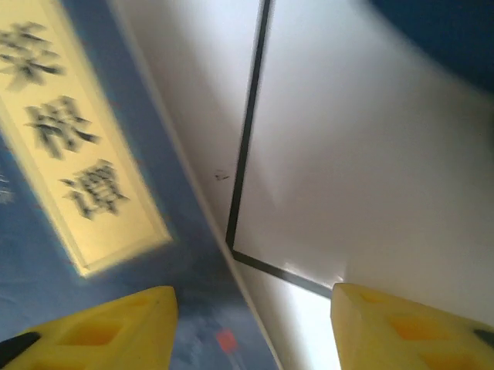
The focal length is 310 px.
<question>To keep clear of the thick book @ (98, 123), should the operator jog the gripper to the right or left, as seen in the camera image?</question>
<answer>right</answer>
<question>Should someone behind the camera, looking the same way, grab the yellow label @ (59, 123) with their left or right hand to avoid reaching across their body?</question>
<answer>left</answer>
